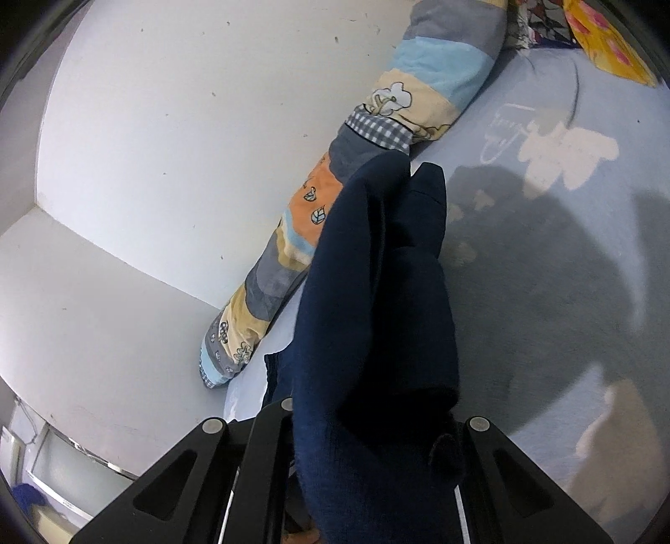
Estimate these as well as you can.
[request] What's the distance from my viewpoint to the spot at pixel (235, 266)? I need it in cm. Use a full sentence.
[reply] In this image, the depth of the spot at pixel (235, 266) is roughly 129.2 cm.
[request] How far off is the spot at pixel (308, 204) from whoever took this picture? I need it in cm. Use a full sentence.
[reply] The spot at pixel (308, 204) is at a depth of 59.4 cm.
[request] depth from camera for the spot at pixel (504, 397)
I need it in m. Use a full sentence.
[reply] The distance between the lens and the spot at pixel (504, 397) is 0.155 m.
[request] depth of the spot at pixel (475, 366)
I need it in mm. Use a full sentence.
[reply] In this image, the depth of the spot at pixel (475, 366) is roughly 193 mm.
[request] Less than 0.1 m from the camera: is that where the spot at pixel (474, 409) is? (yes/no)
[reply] no
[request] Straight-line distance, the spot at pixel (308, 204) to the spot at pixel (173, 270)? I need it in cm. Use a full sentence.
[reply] Taking depth into account, the spot at pixel (308, 204) and the spot at pixel (173, 270) are 113.3 cm apart.
